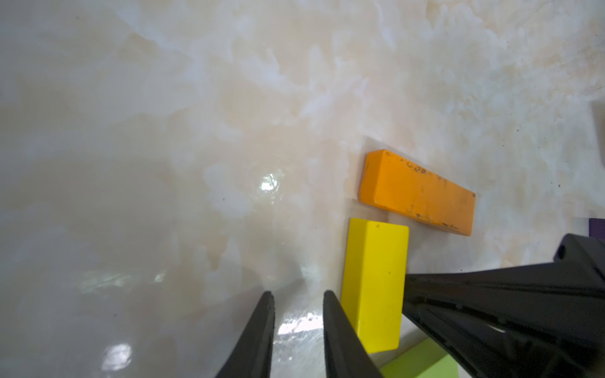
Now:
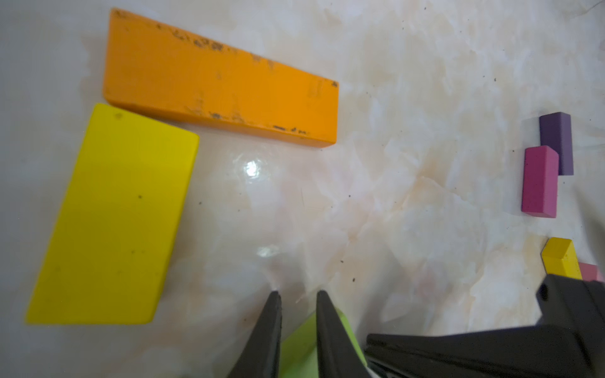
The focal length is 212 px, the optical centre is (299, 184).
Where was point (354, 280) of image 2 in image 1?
hidden
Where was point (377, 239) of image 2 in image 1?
hidden
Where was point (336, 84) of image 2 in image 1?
[474, 195]
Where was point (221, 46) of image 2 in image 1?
[425, 171]
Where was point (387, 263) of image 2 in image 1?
hidden
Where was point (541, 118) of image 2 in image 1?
[590, 220]
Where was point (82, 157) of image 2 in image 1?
[363, 238]
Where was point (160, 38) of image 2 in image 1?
[400, 166]
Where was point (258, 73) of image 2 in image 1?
[438, 188]
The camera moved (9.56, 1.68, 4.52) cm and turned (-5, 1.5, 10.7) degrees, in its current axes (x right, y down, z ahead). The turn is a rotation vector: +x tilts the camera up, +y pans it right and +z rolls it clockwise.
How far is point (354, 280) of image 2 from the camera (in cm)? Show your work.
Match in image 1: hidden, so can't triangulate
Estimated depth ≈ 11.8 cm
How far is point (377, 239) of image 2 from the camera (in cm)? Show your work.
Match in image 1: hidden, so can't triangulate
Estimated depth ≈ 12.6 cm
